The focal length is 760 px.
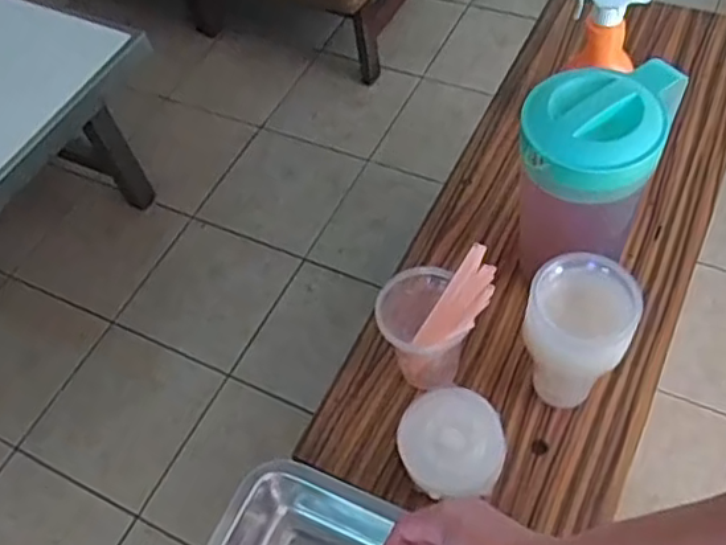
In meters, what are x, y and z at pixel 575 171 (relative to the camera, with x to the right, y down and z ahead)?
(0.176, -0.084, 0.628)

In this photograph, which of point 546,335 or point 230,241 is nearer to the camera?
point 546,335

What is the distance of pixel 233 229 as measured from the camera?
5.434 ft

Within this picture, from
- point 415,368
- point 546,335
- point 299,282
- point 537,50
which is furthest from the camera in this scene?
point 299,282

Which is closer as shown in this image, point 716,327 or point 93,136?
point 716,327

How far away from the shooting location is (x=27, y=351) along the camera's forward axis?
61.51 inches

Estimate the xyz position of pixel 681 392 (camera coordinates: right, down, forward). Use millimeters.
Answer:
(551, 206, 1330)

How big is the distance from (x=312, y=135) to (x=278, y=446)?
76.2 cm

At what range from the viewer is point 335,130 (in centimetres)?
179.5

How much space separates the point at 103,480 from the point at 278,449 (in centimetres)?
32.7

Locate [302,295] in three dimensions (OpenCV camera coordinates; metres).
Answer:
(-0.121, 0.045, 1.525)

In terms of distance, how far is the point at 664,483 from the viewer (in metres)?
1.25

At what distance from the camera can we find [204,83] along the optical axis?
6.125 ft

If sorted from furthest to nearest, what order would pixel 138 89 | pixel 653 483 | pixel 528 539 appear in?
pixel 138 89, pixel 653 483, pixel 528 539

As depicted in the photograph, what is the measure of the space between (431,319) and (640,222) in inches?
11.35

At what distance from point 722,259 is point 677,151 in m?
0.65

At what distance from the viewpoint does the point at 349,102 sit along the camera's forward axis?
1.83m

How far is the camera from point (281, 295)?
4.814 feet

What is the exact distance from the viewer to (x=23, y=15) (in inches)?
55.61

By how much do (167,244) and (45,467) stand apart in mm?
511

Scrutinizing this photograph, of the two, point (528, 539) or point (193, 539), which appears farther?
point (193, 539)

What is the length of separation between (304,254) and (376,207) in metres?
0.19

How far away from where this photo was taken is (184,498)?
4.439ft
